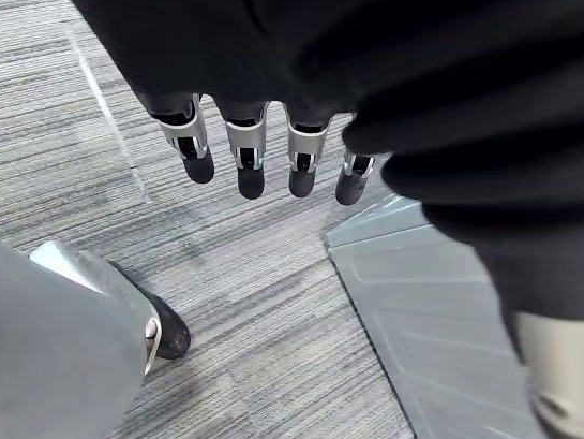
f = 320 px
distance from camera to point 27,98? Answer in millimetres. Number only. 544
Of the two, point 343,376 and point 461,41, which is closest to the camera? point 461,41
What's the front-to-back distance from point 302,43 to point 395,238, relative to the camera? Answer in millimetres. Number only. 372
Depth reading at point 212,33? Answer in millimetres. Number only. 73
quick q: point 290,397 under 1300 millimeters from the cam? Yes or no? Yes.
